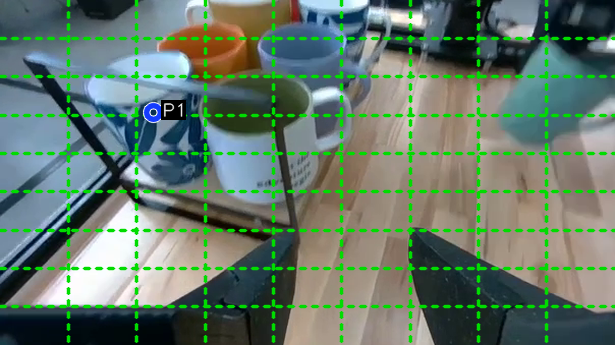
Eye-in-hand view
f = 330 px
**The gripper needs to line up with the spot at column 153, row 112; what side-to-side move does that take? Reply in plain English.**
Roughly 5.8 in to the left for the spot at column 153, row 112.

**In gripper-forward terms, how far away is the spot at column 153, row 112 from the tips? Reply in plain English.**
Roughly 6.4 in ahead of the tips.

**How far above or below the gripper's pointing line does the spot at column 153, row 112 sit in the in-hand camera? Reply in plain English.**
Around 0.9 in up, I think.

